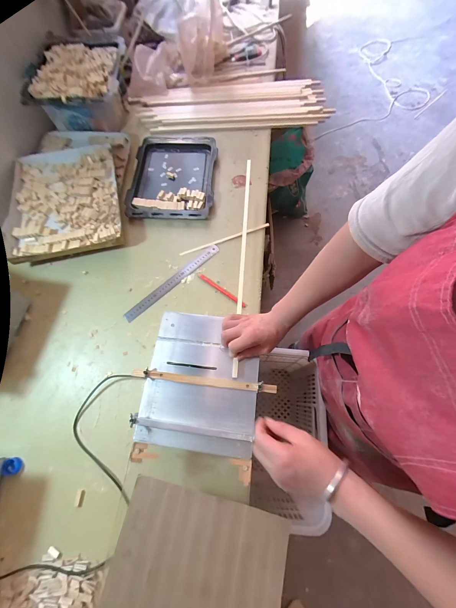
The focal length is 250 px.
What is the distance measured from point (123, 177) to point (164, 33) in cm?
75.5

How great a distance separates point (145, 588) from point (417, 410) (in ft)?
1.623

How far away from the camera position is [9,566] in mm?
473

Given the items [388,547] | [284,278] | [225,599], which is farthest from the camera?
[284,278]

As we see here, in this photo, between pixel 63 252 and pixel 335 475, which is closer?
pixel 335 475

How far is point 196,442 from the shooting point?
463 mm

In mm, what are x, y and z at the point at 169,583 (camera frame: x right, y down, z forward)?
(-93, 443, 389)

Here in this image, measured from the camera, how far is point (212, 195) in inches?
30.72

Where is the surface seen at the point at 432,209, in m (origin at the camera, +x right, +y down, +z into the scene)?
(0.210, -0.097, 0.252)

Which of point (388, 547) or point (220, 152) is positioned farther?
point (220, 152)

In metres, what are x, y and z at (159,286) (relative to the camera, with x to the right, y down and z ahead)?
(-0.194, -0.050, 0.694)

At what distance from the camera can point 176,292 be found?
686 millimetres

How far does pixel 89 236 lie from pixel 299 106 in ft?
3.027

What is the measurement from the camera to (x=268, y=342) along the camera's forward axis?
485 millimetres

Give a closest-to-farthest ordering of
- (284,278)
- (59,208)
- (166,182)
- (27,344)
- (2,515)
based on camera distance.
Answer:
(2,515) → (27,344) → (59,208) → (166,182) → (284,278)

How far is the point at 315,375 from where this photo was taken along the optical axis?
2.309 ft

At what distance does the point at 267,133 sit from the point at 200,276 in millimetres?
636

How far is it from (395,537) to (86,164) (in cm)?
111.4

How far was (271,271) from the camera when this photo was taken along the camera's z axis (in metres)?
1.220

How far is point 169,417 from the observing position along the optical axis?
48.4 centimetres

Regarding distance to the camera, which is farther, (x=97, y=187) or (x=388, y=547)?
(x=97, y=187)

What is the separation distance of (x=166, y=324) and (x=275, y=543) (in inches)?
17.25

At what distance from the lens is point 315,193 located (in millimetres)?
1793
